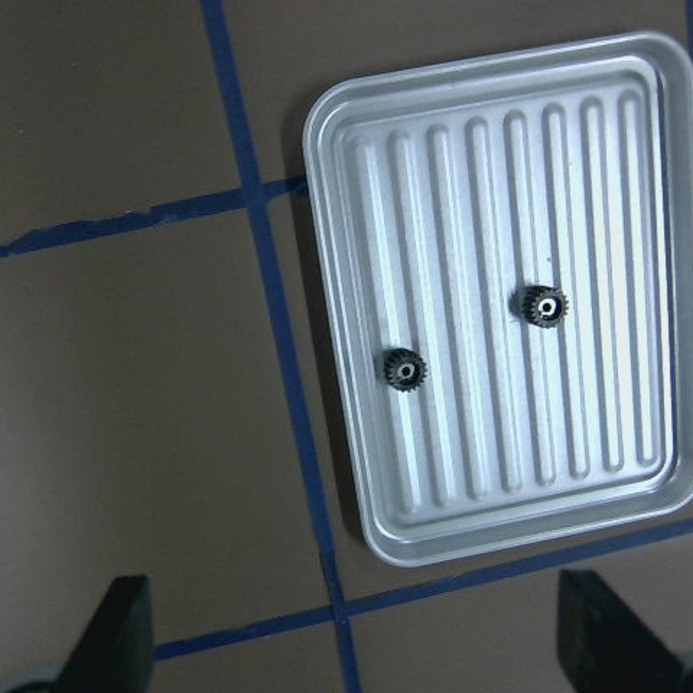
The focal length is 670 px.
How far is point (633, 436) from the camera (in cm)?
38.5
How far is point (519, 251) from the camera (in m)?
0.356
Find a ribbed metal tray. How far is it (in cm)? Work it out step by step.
Pixel: (472, 181)
Endpoints: (489, 58), (564, 533)
Span in the image = sqrt((564 - 489)**2 + (533 - 58)**2) = 481 px
Actual span ~ 26.2 cm
Depth = focal length * actual span / span in the image = 670 * 26.2 / 481 = 36.5 cm
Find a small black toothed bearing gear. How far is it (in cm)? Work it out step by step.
Pixel: (546, 303)
Endpoints: (521, 306), (568, 306)
Span in the image = 568 - 521 = 47 px
Actual span ~ 2.4 cm
Depth = focal length * actual span / span in the image = 670 * 2.4 / 47 = 34.2 cm
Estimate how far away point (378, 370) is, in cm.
36.2
